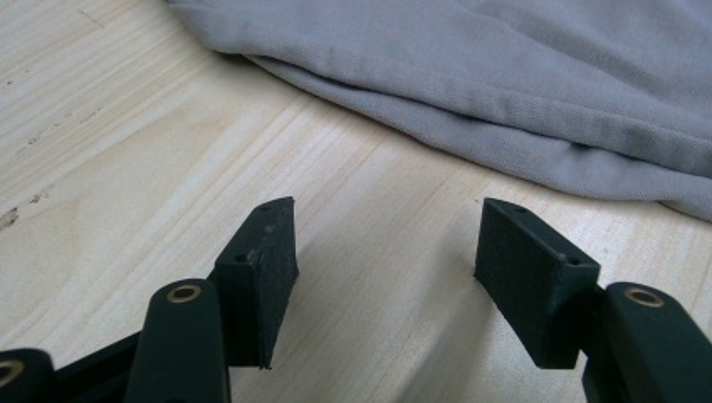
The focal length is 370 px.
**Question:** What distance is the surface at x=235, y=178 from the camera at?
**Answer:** about 12.3 cm

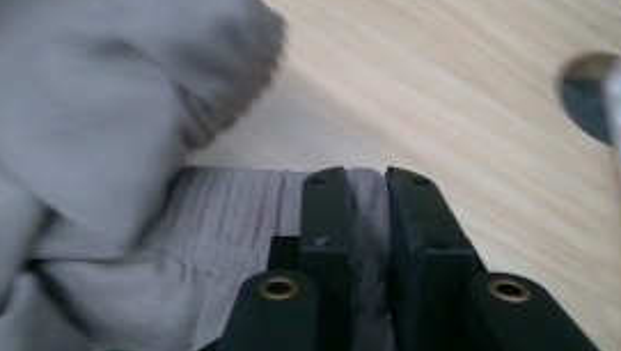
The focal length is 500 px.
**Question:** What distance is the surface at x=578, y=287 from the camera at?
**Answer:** about 16.9 cm

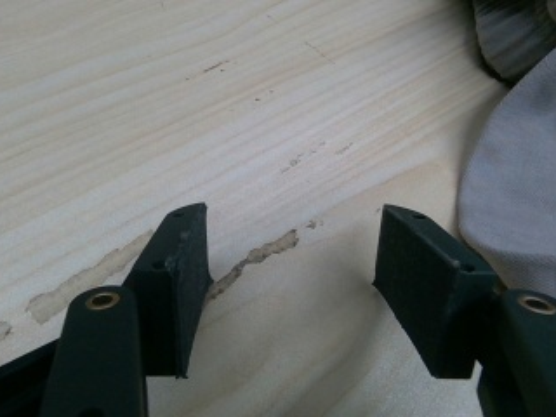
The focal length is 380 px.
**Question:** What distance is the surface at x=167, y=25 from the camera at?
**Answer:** about 17.1 cm

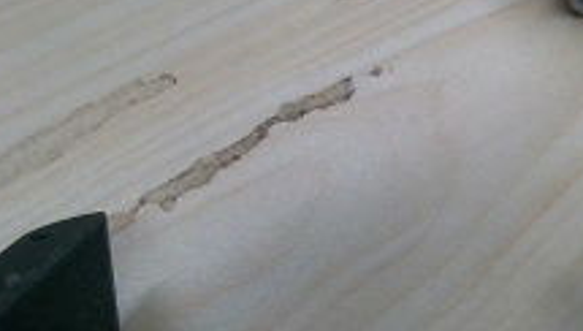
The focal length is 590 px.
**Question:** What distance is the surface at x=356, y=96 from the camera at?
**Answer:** about 12.4 cm

